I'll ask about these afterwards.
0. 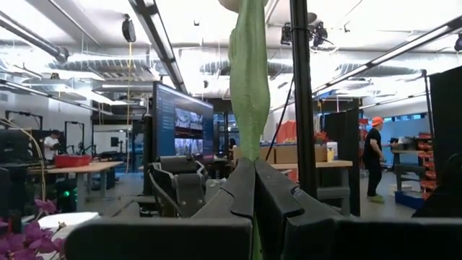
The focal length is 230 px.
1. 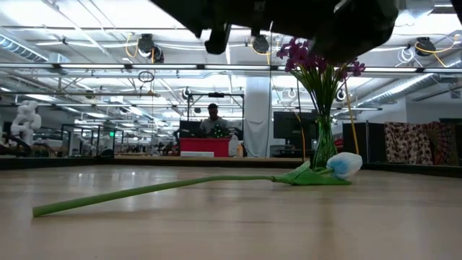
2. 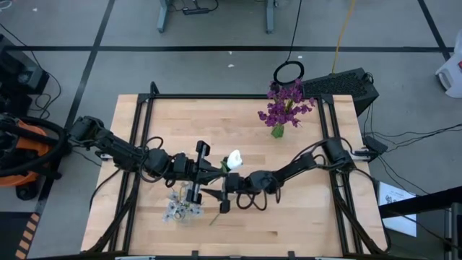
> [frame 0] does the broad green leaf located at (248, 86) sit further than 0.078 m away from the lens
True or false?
True
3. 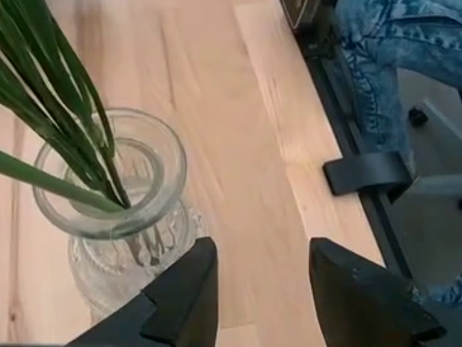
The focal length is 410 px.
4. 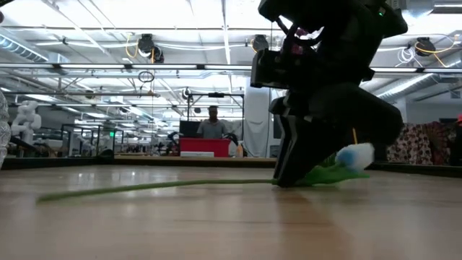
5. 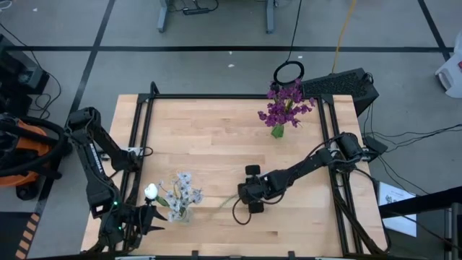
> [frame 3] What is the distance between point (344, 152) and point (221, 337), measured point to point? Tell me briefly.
Best guess: 0.16 m.
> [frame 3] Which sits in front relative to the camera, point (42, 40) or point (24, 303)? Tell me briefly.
Looks like point (42, 40).
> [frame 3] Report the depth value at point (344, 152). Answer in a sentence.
It's 0.31 m away.
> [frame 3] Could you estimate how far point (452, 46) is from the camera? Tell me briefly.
Approximately 0.63 m.
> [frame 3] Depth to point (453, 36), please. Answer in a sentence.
It's about 0.62 m away.
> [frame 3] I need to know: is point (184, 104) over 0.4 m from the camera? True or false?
False
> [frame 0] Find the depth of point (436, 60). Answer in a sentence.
The camera is 4.29 m from point (436, 60).
